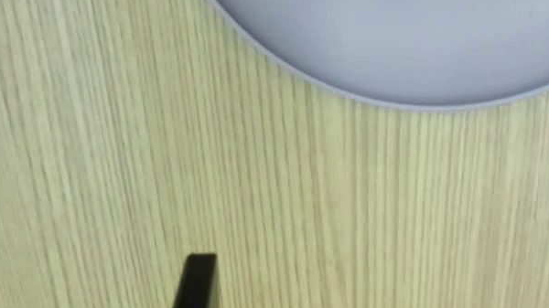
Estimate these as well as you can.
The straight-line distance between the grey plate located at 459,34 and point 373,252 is 0.124 m.
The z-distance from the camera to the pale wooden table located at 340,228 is 0.361 m.
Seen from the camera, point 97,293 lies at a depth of 0.383 m.
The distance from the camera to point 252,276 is 0.374 m.
